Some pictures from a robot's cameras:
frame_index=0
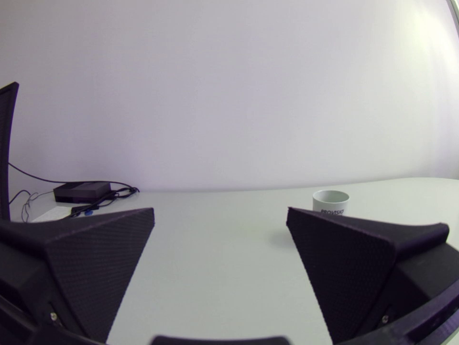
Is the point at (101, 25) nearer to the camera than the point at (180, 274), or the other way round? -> The point at (180, 274).
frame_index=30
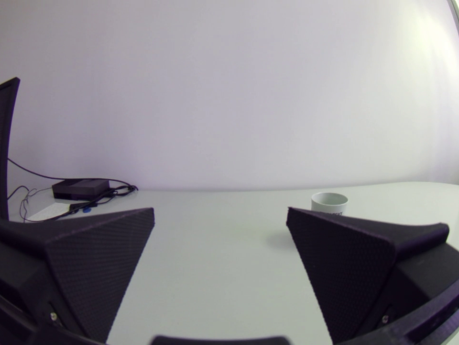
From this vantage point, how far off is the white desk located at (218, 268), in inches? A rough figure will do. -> 15 inches.
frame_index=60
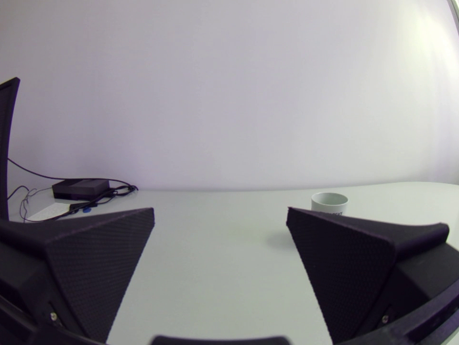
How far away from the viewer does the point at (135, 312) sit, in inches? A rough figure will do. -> 10 inches.
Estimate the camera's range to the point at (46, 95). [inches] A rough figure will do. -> 29 inches.
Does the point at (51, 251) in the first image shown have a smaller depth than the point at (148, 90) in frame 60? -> Yes.
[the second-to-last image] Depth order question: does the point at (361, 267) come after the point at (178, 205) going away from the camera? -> No.
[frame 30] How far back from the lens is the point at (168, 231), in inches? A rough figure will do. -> 20 inches.
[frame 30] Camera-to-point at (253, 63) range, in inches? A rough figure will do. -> 28 inches.
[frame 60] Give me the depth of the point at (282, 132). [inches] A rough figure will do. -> 30 inches.
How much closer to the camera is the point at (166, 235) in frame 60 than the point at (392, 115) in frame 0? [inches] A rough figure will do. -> 9 inches.
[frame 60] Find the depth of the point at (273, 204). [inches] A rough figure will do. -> 26 inches.
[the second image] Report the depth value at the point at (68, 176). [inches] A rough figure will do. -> 33 inches.
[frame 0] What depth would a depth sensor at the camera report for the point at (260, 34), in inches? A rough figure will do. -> 27 inches.
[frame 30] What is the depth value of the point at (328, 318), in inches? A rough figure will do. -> 3 inches.
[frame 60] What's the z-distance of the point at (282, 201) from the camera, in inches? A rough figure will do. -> 27 inches.
